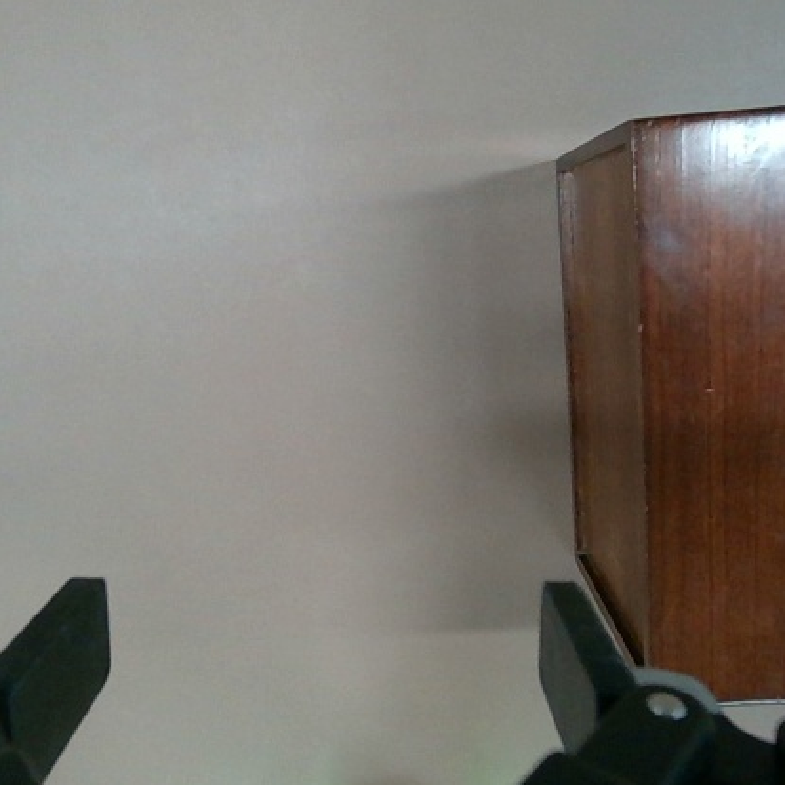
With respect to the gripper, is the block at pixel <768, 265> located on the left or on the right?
right
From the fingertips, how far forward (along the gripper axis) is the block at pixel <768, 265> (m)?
0.246
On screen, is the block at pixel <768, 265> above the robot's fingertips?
yes
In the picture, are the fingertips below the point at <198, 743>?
no
